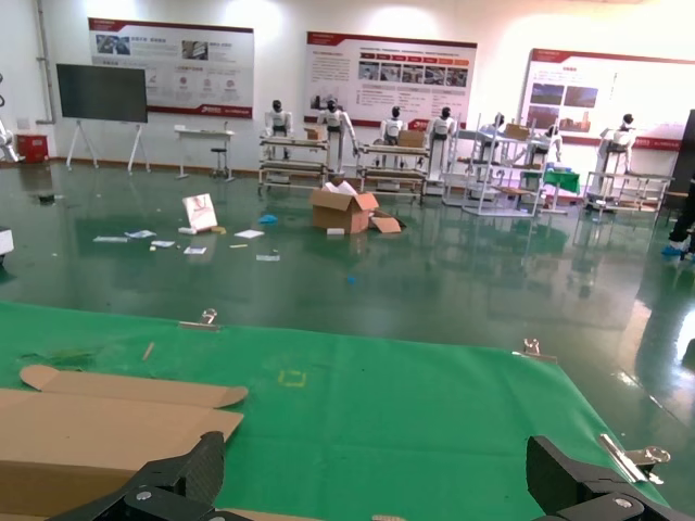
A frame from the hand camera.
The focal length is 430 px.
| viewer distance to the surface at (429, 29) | 6954 millimetres |
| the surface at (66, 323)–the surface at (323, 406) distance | 489 millimetres |
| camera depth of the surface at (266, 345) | 717 millimetres |
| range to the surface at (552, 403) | 615 millimetres |
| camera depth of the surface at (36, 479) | 378 millimetres |
